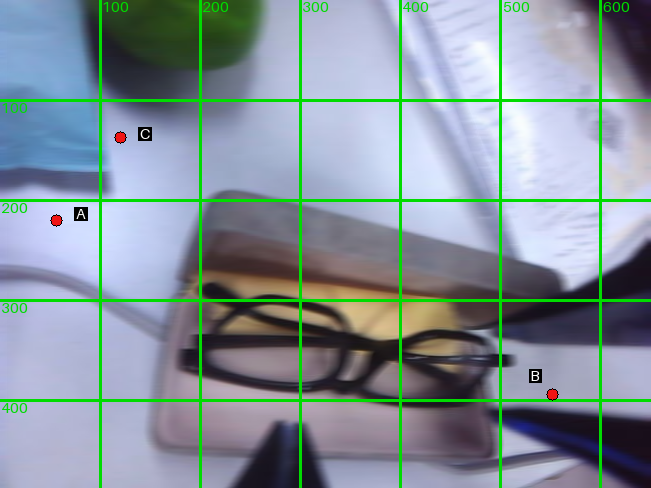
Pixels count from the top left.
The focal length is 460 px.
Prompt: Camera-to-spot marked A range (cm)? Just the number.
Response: 19.1

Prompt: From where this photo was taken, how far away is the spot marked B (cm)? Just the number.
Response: 28.1

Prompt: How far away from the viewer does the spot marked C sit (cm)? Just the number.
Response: 20.6

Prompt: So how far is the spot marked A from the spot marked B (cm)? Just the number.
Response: 28.1

